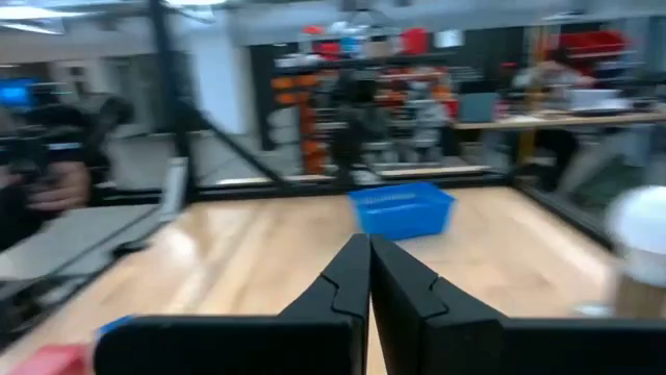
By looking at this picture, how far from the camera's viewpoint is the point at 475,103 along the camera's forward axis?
2.337 meters

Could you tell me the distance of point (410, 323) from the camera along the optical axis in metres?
0.063

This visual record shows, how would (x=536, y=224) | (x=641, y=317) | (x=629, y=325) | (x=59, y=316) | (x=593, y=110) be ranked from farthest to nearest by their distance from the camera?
(x=593, y=110)
(x=536, y=224)
(x=59, y=316)
(x=641, y=317)
(x=629, y=325)

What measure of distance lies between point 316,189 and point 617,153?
9.296 ft

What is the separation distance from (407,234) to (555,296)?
0.223m

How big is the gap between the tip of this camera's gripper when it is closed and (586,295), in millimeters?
371

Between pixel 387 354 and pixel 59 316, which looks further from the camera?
pixel 59 316

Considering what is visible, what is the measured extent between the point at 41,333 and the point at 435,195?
564 millimetres

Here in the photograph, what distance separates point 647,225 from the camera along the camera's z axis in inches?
10.17

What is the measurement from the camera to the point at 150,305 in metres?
0.410

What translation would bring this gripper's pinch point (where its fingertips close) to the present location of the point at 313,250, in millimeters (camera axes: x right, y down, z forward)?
(-42, 69, 400)

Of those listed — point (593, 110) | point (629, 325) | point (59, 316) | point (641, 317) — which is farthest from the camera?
point (593, 110)

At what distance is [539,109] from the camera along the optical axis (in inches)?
94.28

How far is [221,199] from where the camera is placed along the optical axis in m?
0.770

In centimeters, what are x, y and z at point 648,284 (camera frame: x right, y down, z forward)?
(25.7, 7.6, 27.4)

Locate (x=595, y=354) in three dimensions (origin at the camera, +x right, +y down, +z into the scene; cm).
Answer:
(2.8, 1.7, 3.5)

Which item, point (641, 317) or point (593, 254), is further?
point (593, 254)

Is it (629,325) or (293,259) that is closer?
(629,325)

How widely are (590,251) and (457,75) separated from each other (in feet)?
7.356

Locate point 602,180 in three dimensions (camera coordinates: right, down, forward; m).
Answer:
(2.067, -0.087, 2.589)

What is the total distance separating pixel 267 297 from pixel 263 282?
34mm

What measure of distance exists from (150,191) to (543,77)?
9.348 ft

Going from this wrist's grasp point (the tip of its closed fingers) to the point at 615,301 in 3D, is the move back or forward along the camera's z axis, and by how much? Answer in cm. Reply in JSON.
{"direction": "forward", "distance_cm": 18.1}

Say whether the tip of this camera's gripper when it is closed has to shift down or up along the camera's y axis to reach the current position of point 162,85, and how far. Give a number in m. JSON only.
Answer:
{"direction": "up", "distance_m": 0.250}

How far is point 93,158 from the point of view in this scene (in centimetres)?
78.8

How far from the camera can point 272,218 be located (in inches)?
25.35

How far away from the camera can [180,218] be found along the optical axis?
2.242 feet
